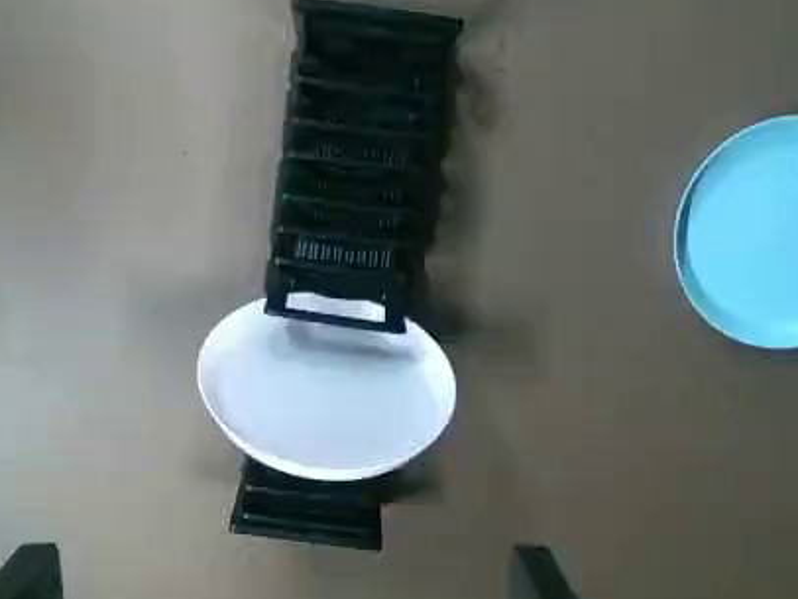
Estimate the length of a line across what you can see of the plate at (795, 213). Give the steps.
Actual size ≈ 18.6 cm
Opposite edges: (792, 114), (792, 346)
Size in pixels = 346 - 114 = 232 px
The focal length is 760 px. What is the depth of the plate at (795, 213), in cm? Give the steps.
Distance = focal length * actual size / size in pixels = 760 * 18.6 / 232 = 60.9 cm
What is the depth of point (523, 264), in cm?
62.2
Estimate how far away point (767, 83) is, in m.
0.593
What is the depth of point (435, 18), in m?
0.520
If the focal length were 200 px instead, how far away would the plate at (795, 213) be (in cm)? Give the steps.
Distance = focal length * actual size / size in pixels = 200 * 18.6 / 232 = 16.0 cm
